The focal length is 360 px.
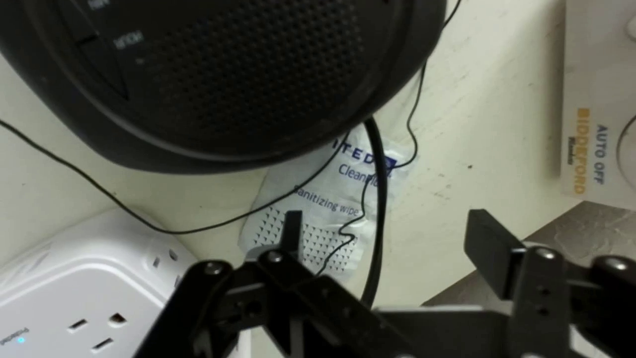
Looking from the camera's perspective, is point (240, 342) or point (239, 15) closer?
point (239, 15)

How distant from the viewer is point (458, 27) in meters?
0.155

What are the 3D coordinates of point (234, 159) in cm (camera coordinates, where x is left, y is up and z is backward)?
(2.7, 0.7, -11.4)

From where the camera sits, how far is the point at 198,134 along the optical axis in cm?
10.9

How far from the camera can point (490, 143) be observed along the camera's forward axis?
0.597ft

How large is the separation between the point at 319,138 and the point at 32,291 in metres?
0.114

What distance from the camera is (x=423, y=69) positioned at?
0.524 ft

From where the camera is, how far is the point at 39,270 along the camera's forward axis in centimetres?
13.0

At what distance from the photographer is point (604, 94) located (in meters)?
0.159

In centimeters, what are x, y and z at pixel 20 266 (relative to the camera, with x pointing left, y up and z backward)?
(12.2, -3.5, -14.8)

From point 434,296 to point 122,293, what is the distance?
0.173 metres

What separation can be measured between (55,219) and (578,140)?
0.801ft

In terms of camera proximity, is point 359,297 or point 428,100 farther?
point 359,297

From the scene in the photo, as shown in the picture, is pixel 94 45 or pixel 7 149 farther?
pixel 7 149

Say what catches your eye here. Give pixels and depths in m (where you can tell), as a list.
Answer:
- thin cord [174, 232]
- thick black cord [380, 208]
- wipe packet [318, 208]: 0.176 m
- white outlet box [99, 298]: 0.132 m

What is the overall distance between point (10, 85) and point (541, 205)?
25.5 centimetres

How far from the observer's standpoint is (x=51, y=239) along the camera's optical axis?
0.159m

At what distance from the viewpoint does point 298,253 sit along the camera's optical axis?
0.132 meters
